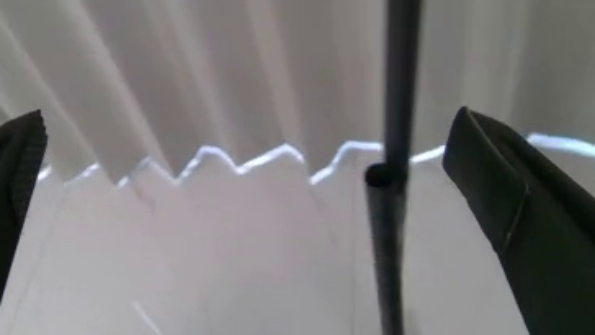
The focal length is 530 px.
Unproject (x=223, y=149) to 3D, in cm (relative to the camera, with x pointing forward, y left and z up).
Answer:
(136.5, 19.6, 4.5)

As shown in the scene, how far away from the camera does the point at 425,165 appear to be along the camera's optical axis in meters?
1.310

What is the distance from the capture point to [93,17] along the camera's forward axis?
3.242ft

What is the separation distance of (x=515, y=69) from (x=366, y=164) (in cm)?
38.0

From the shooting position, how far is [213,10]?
39.87 inches

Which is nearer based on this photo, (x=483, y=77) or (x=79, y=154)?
(x=483, y=77)

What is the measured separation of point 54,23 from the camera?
3.338 ft

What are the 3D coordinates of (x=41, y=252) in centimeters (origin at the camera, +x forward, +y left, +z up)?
(129.0, 66.1, -22.5)

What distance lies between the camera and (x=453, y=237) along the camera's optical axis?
1199mm

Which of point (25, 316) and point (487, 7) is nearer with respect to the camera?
point (487, 7)

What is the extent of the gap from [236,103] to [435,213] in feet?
1.652

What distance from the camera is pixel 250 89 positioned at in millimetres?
1189

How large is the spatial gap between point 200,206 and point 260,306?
30.8 centimetres

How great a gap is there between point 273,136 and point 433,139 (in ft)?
1.212

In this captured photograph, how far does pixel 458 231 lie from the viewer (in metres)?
1.208

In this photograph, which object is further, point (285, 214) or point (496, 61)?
point (285, 214)

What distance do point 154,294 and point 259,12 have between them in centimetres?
66.5

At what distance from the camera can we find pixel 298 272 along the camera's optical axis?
3.893ft

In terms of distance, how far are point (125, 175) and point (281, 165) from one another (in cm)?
42.8

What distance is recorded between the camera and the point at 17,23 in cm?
99.6

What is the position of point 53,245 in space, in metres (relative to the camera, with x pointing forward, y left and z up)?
(1.295, 0.631, -0.207)
